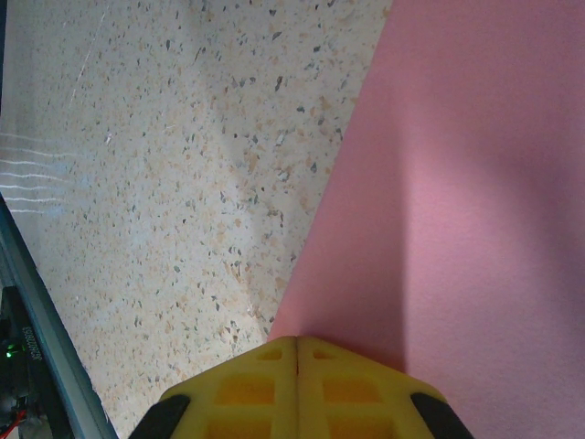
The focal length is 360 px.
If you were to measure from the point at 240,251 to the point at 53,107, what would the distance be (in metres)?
0.24

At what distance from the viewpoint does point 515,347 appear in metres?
0.06

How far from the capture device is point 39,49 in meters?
0.29

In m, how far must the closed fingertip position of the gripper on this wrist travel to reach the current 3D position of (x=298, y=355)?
0.01

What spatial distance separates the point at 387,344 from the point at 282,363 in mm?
23

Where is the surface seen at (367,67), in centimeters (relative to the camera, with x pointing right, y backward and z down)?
(1.7, -8.4, -3.7)

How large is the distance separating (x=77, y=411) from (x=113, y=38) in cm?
23.2

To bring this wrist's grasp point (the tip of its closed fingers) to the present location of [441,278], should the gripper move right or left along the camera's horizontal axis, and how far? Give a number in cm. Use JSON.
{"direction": "right", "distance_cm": 2.8}

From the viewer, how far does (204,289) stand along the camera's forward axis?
0.13m

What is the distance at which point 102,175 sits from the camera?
0.20 meters

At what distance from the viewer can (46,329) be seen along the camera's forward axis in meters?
0.29

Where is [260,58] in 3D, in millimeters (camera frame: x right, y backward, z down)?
(-10, -109, -51)

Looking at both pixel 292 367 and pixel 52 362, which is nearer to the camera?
pixel 292 367

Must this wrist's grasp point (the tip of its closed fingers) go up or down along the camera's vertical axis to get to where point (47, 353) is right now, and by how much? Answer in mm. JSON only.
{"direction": "down", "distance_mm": 68}

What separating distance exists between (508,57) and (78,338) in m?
0.26

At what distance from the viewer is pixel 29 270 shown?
0.33m

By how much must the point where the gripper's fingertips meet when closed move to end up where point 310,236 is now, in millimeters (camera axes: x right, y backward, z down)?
(3, 0, -31)

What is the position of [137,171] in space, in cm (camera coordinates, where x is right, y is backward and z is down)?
(-7.4, -16.8, -2.4)

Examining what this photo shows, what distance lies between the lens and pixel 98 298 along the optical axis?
0.20 metres

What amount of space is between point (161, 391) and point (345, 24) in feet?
0.51

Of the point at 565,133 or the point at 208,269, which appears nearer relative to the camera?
the point at 565,133

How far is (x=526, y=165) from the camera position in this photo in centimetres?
6.0

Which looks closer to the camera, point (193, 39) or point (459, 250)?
point (459, 250)

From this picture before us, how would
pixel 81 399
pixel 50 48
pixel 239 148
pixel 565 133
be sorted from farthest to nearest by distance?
1. pixel 50 48
2. pixel 81 399
3. pixel 239 148
4. pixel 565 133

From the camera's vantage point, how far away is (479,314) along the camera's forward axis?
6.6 cm

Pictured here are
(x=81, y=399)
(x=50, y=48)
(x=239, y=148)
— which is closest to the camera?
(x=239, y=148)

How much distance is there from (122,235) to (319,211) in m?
0.13
